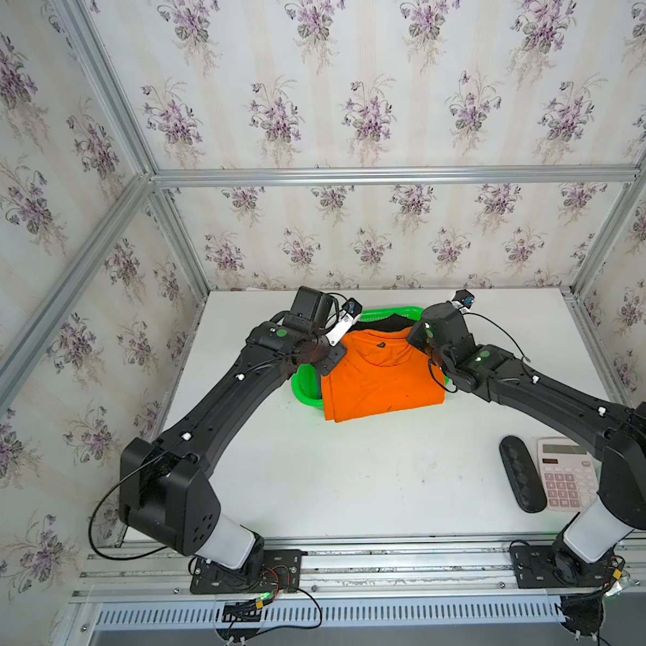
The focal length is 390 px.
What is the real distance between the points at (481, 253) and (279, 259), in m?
0.607
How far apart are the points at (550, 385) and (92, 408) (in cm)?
86.4
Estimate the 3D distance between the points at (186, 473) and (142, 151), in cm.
81.3
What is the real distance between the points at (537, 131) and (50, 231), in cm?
101.9
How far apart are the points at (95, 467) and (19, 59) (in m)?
0.737
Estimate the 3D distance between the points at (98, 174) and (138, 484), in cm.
69.7
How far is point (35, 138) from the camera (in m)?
0.664
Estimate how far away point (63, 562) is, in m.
0.716
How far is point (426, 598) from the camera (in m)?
0.724
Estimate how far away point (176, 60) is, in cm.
78.8
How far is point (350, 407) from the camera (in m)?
0.866
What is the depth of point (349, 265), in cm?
121.2
